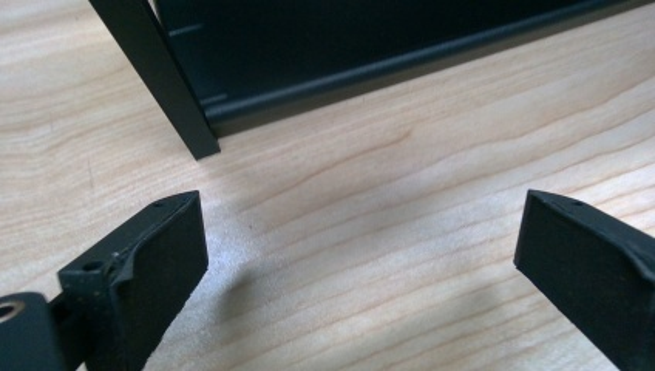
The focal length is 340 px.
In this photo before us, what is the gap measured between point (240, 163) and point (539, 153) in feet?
0.38

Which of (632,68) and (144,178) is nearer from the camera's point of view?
(144,178)

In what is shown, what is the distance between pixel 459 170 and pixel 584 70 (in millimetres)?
85

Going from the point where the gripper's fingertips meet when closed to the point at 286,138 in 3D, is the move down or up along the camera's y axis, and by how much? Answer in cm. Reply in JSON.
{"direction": "up", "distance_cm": 2.5}

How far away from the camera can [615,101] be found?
0.459 feet

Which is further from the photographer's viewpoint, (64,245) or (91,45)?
(91,45)

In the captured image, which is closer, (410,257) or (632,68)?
(410,257)

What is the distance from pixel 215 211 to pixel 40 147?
0.258ft

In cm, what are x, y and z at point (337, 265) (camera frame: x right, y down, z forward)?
(0.4, 2.5, 10.6)

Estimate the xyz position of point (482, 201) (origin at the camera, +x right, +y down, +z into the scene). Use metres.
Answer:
(0.055, 0.006, 0.117)

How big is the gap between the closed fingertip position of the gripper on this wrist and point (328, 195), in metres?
0.01

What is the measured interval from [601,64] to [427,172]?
4.13 inches

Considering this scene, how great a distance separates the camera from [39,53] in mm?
160

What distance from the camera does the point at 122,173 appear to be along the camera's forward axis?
0.405 feet

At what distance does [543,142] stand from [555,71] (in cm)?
4.3

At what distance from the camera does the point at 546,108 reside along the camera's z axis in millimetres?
138

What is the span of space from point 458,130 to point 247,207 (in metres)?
0.09

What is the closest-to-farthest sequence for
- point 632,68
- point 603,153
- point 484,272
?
point 484,272 → point 603,153 → point 632,68

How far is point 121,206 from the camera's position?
0.12 m

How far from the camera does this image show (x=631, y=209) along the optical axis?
0.11 m

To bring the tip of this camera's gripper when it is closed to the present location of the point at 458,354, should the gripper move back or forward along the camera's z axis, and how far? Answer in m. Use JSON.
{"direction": "back", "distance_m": 0.020}

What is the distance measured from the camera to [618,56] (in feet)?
0.50

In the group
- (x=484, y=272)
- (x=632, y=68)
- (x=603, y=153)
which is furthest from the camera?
(x=632, y=68)

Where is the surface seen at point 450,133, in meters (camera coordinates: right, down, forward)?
(0.049, -0.020, 0.132)

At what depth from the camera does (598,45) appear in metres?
0.16

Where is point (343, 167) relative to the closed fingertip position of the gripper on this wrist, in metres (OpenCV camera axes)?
(-0.004, -0.013, 0.012)

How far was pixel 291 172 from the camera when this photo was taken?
0.405 feet
